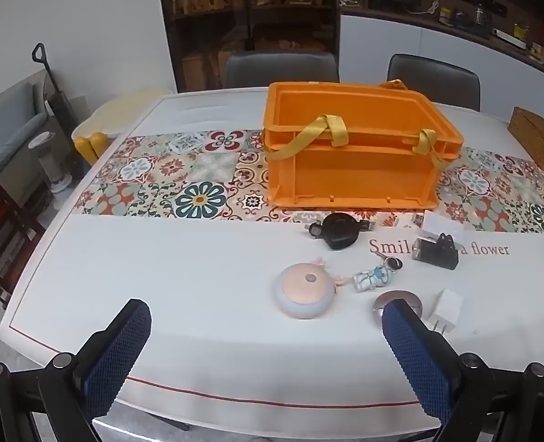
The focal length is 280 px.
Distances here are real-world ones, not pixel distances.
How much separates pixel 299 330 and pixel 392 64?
88.5 centimetres

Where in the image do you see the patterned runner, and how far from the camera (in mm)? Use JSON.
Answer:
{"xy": [178, 177], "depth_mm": 522}

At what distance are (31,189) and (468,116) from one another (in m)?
2.574

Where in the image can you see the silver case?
[403, 295]

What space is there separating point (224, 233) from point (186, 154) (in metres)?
0.255

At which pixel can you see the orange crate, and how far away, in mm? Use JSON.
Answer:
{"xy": [354, 149], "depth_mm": 352}

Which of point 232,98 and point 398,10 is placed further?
point 398,10

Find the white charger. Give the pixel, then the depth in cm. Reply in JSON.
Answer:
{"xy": [447, 310], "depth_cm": 28.6}

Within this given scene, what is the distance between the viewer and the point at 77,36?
1271mm

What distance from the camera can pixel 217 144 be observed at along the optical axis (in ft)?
1.959

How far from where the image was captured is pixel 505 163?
0.539 metres

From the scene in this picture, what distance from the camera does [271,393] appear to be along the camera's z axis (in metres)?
0.258

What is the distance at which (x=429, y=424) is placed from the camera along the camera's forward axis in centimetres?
21.1

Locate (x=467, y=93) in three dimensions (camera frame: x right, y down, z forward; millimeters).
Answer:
(705, -457, 751)

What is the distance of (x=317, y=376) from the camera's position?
10.61 inches

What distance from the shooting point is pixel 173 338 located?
302 mm

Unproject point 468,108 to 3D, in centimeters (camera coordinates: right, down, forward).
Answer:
(70.9, -40.5, 77.2)

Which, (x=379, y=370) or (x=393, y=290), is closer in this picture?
(x=379, y=370)

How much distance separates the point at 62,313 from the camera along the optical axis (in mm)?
316

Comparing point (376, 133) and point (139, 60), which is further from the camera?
point (139, 60)

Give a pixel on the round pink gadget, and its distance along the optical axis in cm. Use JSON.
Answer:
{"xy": [305, 290], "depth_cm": 31.2}

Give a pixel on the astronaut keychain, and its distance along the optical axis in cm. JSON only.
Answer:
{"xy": [373, 277], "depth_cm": 33.0}

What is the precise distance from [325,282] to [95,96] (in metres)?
2.148
